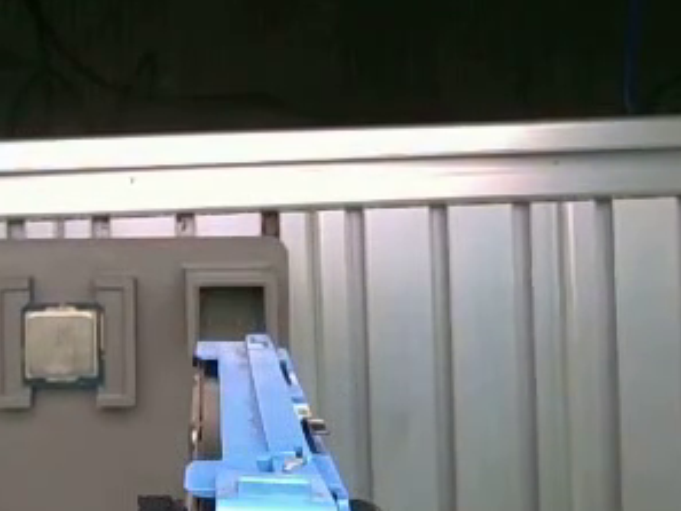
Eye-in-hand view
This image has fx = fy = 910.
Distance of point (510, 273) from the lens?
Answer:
It's about 0.443 m away.
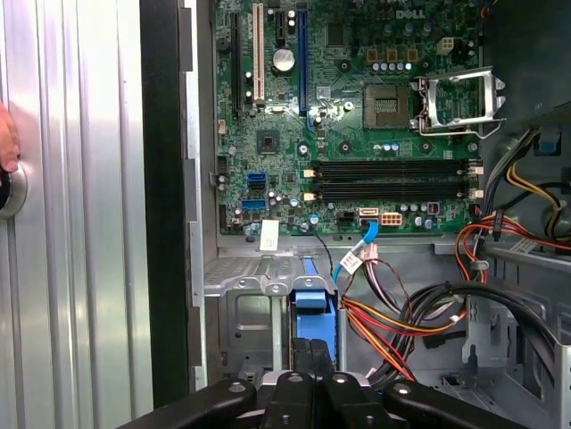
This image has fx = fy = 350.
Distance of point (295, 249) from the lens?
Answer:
It's about 0.333 m away.
